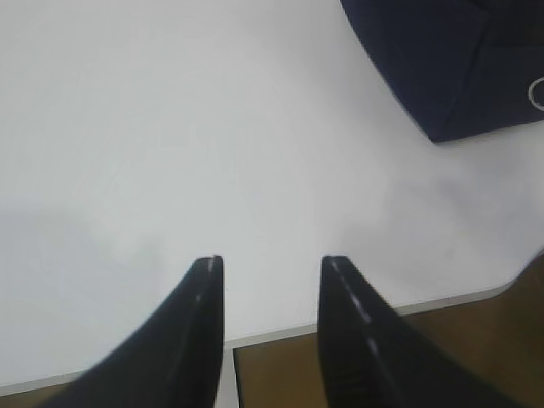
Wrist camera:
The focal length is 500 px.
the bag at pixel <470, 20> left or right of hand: right
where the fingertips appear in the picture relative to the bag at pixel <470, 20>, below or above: below
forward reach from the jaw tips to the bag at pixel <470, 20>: 22.8 cm
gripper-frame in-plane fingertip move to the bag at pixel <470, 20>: 12.5 cm to the right, 4.4 cm up
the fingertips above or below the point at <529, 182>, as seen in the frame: below
